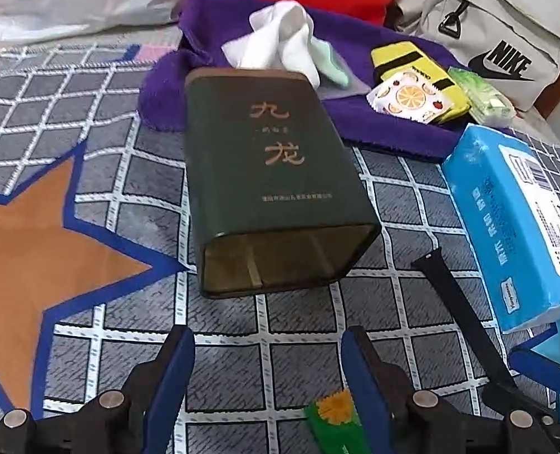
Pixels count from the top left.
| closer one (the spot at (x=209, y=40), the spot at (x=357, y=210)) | the spot at (x=357, y=210) |
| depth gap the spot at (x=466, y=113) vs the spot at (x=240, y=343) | 13.2 centimetres |
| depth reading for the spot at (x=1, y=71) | 23.2 centimetres |
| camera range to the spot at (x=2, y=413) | 10.7 centimetres |
